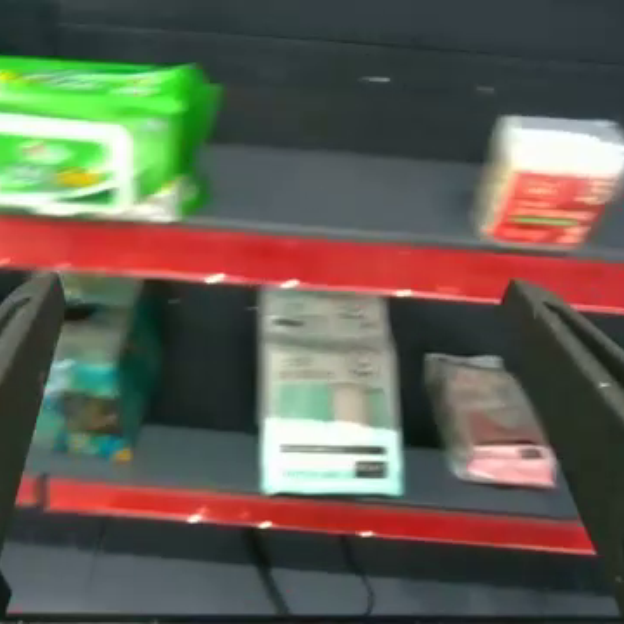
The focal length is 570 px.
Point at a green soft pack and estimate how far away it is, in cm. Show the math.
Position in the image: (58, 134)
Endpoints: (52, 215), (60, 59)
Size in pixels = √((60 - 52)² + (215 - 59)²) = 156 px
Real size ≈ 11.1 cm
Depth = focal length · real size / size in pixels = 570 · 11.1 / 156 = 40.6 cm
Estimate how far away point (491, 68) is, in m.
0.638
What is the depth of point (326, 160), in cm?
53.4
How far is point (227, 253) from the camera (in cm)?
44.8
